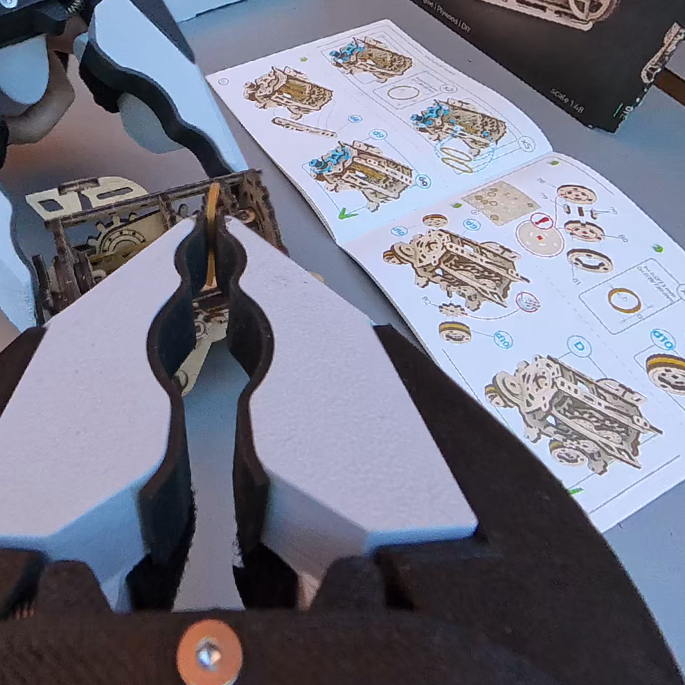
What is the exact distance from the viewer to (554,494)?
7.9cm

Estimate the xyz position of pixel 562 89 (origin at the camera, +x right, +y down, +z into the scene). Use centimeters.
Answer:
(12.4, -15.0, 34.4)

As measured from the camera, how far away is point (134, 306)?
9.5 cm

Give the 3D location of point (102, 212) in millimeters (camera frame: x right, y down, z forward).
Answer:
(-83, -45, 177)

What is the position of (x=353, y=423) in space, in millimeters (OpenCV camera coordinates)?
(1, 11, 83)

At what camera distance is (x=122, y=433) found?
0.243 ft

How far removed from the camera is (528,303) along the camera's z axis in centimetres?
27.3

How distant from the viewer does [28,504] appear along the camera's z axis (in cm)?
6.4

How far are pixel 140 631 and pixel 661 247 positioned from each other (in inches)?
12.11

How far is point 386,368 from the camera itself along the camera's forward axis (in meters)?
0.092

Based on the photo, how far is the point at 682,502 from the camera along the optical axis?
24.5cm

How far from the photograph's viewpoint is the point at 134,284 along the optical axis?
0.099m

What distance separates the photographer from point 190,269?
117 millimetres
